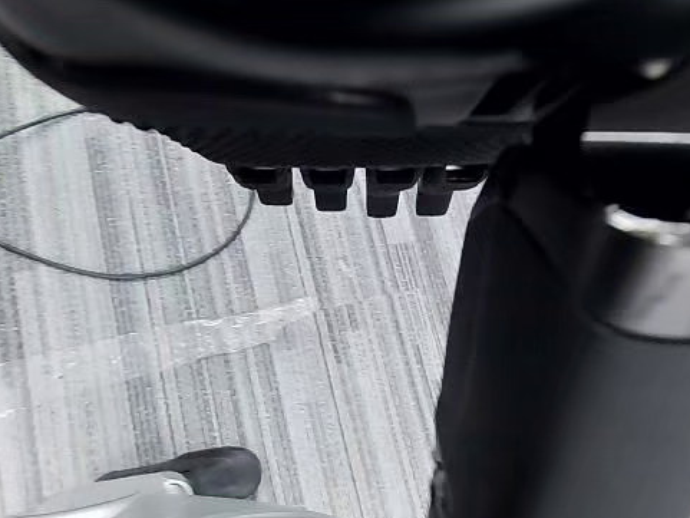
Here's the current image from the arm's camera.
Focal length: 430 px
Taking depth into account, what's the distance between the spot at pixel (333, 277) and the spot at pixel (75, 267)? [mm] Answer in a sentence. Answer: The direct distance between the spot at pixel (333, 277) and the spot at pixel (75, 267) works out to 349 mm.
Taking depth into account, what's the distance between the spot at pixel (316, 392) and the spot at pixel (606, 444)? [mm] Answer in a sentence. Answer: The direct distance between the spot at pixel (316, 392) and the spot at pixel (606, 444) works out to 605 mm.
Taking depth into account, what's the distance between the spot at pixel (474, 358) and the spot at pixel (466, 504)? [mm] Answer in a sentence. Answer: The direct distance between the spot at pixel (474, 358) and the spot at pixel (466, 504) works out to 21 mm.
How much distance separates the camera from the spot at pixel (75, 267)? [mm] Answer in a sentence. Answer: The photo places the spot at pixel (75, 267) at a depth of 580 mm.
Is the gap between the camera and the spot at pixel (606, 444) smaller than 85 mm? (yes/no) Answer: yes
